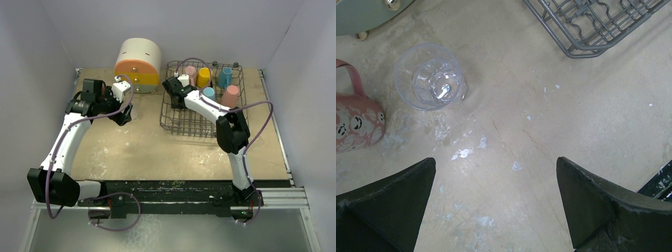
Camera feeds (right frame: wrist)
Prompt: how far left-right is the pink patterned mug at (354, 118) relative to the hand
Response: Just about 19.2 cm to the left.

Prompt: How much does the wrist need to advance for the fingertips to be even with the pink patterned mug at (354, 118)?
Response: Approx. 10.8 cm.

